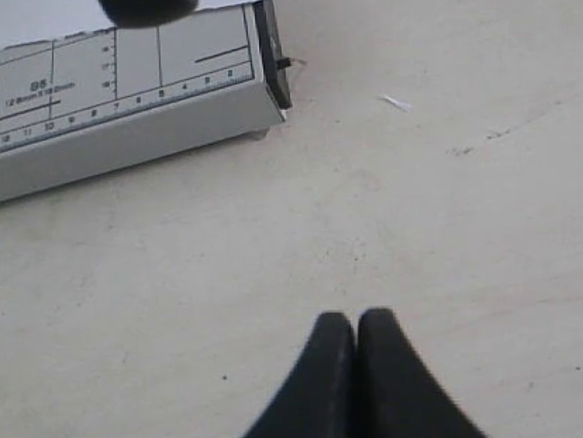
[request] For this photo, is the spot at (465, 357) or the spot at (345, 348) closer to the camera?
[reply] the spot at (345, 348)
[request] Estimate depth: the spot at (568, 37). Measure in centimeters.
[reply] around 29.5 cm
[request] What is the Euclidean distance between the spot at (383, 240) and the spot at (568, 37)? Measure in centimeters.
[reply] around 12.4 cm
